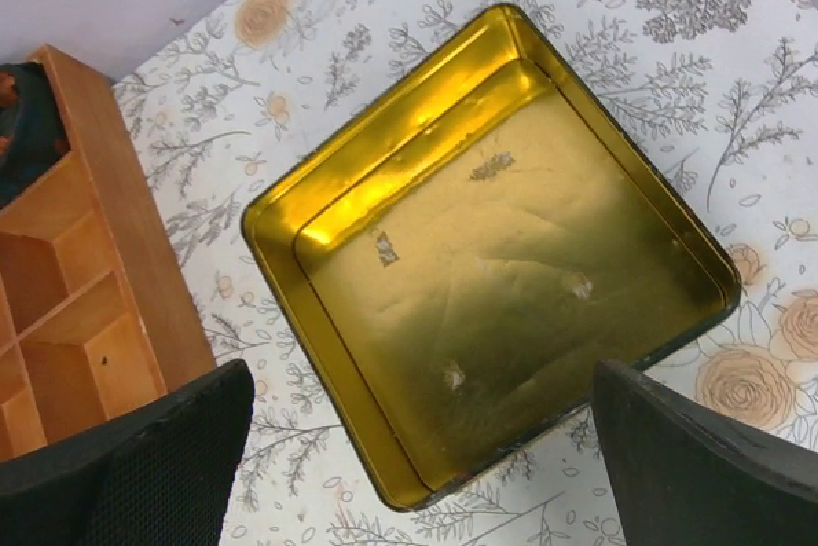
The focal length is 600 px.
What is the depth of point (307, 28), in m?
0.368
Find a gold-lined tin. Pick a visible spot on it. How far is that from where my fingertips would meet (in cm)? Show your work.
Where the fingertips would meet: at (423, 374), depth ≈ 14.9 cm
Gold-lined tin: at (483, 249), depth ≈ 30.5 cm
Forward = object depth - fingertip depth = 30.5 - 14.9 = 15.6 cm
Right of the fingertips ≈ 3.0 cm
Down from the fingertips ≈ -4.5 cm
Total distance = sqrt(forward^2 + right^2 + down^2) = sqrt(15.6^2 + 3.0^2 + (-4.5)^2) = 16.5 cm
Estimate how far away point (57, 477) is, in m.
0.074
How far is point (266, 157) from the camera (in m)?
0.365
